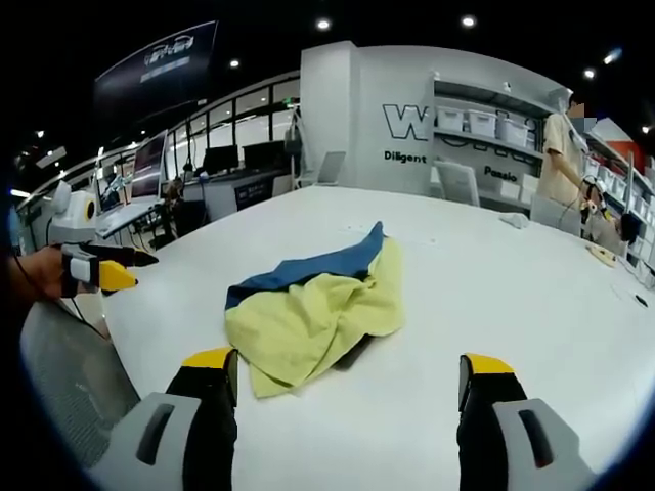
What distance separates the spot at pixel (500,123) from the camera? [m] 1.33 m
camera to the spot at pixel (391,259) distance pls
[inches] 15 in
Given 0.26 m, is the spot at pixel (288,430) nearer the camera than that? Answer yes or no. Yes
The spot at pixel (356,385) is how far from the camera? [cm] 20 cm
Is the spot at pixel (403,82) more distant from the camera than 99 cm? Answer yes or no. Yes
